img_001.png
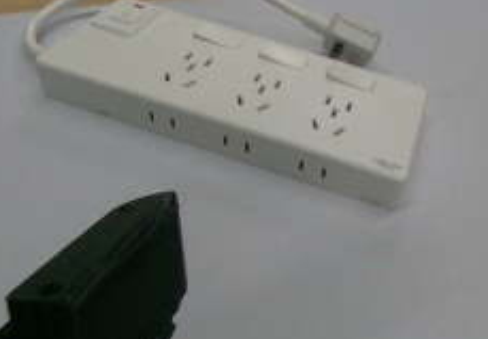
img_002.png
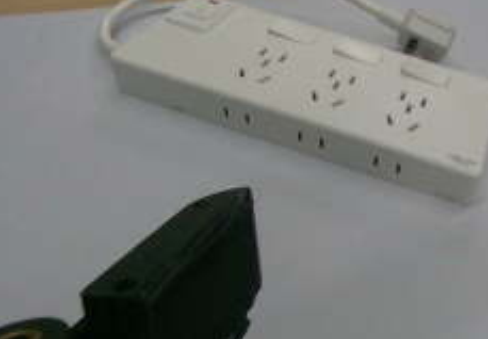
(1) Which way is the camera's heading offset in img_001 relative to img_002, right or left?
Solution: Right
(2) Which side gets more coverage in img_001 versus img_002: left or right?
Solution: Right
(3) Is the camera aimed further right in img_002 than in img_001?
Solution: No
